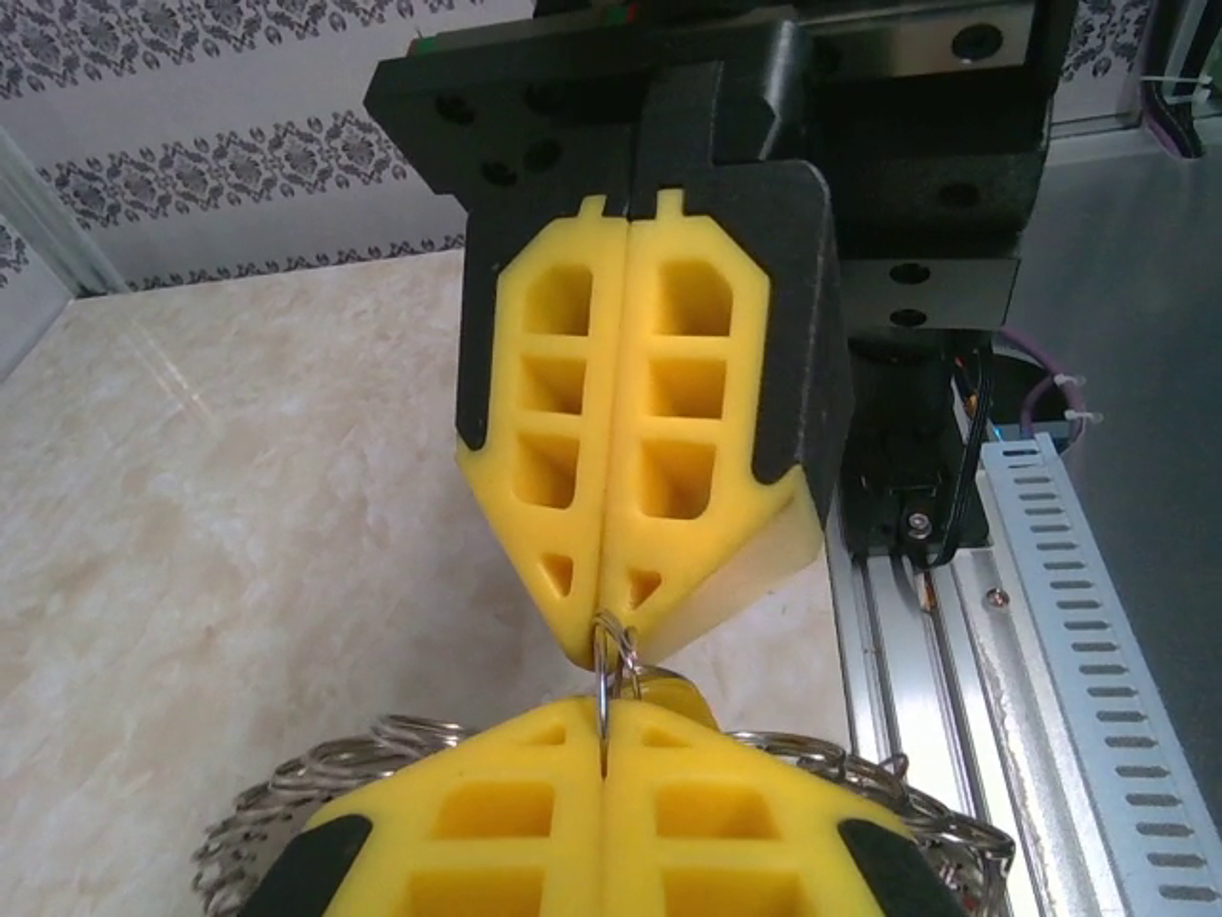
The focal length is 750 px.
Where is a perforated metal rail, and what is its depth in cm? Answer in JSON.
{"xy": [1159, 835], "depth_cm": 28.7}
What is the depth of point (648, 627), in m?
0.100
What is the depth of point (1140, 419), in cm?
41.1
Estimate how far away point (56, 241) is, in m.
0.772
